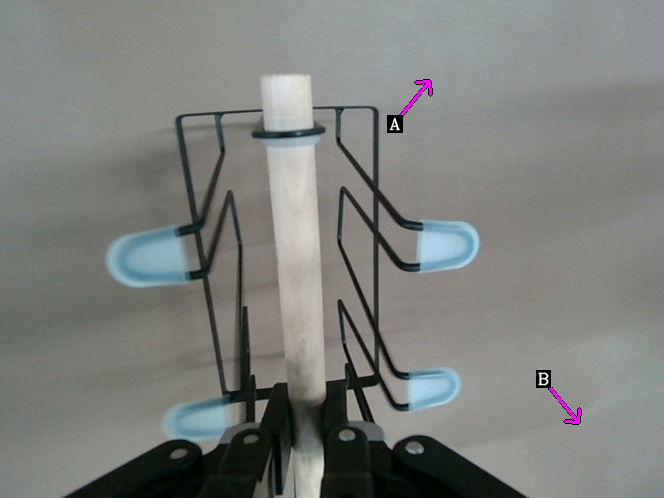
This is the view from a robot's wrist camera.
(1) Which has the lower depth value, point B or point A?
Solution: point A
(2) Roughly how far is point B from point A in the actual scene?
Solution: 52.6 centimetres
